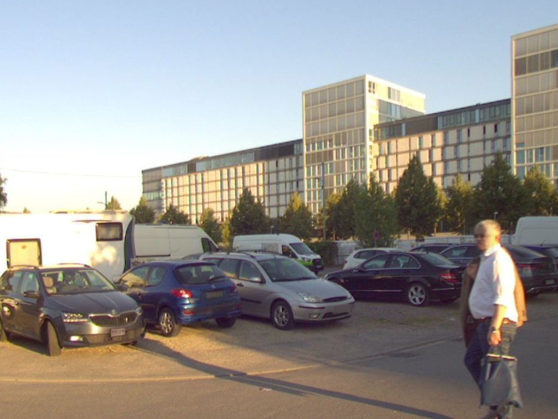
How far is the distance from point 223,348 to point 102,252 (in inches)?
272

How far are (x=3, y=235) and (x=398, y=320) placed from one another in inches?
360

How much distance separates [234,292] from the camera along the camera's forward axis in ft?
38.9

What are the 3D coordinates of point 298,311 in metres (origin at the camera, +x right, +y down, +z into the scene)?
(0.38, 1.98, 11.85)

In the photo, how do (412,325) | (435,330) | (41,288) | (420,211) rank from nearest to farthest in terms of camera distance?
(41,288) < (435,330) < (412,325) < (420,211)

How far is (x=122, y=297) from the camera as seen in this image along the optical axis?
1028cm

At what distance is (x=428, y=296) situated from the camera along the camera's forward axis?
15.5m

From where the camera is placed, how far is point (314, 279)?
1282 cm

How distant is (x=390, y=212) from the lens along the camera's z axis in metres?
45.7

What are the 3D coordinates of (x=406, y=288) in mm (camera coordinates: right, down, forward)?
(3347, 2042, 15898)

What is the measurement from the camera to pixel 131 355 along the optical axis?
9366mm

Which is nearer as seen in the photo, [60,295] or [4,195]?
[60,295]

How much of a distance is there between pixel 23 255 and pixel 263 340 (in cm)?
671

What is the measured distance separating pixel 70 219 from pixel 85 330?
6256 mm

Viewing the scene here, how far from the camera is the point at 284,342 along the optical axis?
1059cm

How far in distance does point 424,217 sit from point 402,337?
2562 inches

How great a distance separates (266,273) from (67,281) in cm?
423

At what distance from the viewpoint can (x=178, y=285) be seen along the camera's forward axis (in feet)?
36.7

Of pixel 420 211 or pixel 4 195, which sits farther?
pixel 420 211

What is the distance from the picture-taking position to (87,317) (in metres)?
9.14

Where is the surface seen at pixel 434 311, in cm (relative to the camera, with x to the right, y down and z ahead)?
(385, 246, 1489)

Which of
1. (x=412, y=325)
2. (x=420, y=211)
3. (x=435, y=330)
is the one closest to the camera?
(x=435, y=330)

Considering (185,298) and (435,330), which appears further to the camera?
(435,330)
